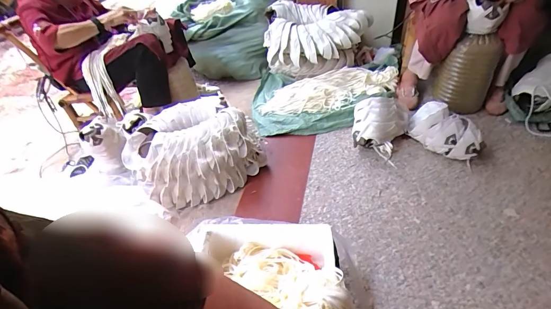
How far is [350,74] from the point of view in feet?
5.099

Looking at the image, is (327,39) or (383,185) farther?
(327,39)

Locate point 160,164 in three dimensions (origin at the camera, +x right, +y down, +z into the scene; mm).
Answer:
(-384, 35, 1113)

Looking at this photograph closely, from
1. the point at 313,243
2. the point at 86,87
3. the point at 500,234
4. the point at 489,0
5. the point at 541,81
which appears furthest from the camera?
the point at 86,87

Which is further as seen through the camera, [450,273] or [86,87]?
[86,87]

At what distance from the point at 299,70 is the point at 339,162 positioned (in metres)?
0.597

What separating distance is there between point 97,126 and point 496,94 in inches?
63.23

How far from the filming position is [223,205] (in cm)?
117.7

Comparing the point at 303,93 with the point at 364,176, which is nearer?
the point at 364,176

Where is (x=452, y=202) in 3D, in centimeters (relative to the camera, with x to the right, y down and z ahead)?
(56.1, 15.2, 105.5)

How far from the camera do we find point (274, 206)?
112.6cm

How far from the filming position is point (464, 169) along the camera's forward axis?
45.25 inches

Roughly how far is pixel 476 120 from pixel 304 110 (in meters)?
0.700

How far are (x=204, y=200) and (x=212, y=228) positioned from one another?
1.088ft

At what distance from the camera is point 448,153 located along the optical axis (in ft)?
3.759

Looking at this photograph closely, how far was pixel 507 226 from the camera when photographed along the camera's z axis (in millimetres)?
971

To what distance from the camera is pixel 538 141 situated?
47.40 inches

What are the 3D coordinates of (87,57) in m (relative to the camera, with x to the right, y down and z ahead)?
(-0.867, -0.446, 1.534)

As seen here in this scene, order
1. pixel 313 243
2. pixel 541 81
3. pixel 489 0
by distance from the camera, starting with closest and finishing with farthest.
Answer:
pixel 313 243, pixel 489 0, pixel 541 81

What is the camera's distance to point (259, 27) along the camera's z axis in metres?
1.794

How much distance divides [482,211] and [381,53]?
0.904 metres

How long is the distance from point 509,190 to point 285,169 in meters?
0.739

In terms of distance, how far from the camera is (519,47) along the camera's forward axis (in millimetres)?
1158
